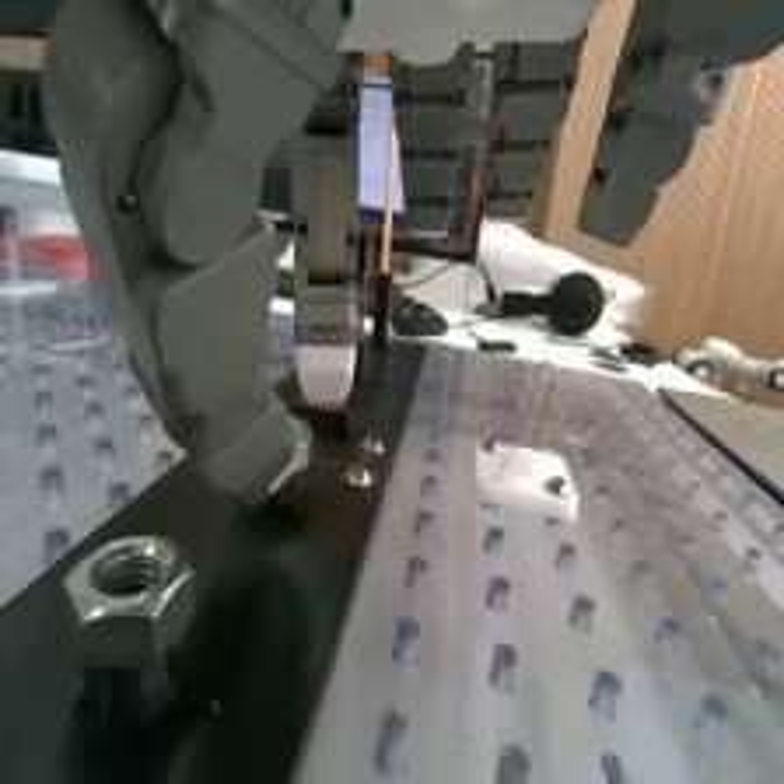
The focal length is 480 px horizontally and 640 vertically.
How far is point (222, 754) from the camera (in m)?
0.081
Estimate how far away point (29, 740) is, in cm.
7.8
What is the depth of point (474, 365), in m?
0.361
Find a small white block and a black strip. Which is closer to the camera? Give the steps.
Small white block: at (526, 481), depth ≈ 18.4 cm
Black strip: at (264, 684), depth ≈ 9.3 cm
Compare the depths: 9.3 < 18.4
Closer: black strip
